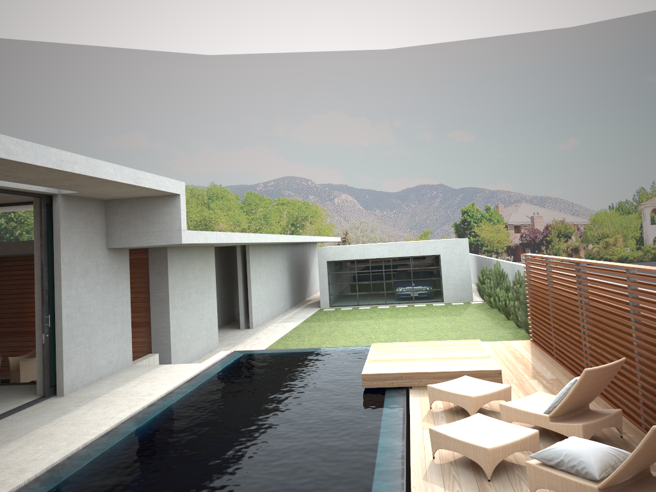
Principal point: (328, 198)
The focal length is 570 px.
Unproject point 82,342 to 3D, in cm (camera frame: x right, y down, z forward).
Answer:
(-420, 246, 969)

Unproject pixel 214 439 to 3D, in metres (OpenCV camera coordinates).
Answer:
(-1.31, 2.80, 6.56)

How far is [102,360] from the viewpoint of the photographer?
1028 centimetres

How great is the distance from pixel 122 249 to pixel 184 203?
174 centimetres

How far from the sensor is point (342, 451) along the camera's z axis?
5.93 meters

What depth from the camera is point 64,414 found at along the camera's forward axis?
800 cm

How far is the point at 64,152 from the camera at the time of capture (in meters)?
7.02

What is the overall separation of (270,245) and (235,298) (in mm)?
2585

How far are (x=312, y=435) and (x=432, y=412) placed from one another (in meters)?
1.58

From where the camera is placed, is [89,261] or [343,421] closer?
[343,421]

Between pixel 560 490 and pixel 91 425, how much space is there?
5.82 metres

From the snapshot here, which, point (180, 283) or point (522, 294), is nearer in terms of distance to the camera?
point (180, 283)

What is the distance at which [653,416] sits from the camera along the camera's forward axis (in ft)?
18.6

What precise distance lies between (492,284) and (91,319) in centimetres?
1458

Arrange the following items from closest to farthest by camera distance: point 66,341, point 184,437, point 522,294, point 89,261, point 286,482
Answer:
point 286,482 < point 184,437 < point 66,341 < point 89,261 < point 522,294

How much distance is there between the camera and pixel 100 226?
10521 millimetres

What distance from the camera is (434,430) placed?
5.55 metres

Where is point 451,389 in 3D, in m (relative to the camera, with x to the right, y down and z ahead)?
(1.54, 2.38, 7.03)

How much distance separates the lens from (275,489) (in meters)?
5.11

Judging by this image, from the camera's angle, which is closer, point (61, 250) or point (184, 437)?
point (184, 437)

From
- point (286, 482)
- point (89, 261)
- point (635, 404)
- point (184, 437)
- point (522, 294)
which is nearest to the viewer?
point (286, 482)

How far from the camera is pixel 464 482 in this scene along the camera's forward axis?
5005 mm

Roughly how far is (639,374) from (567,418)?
891mm
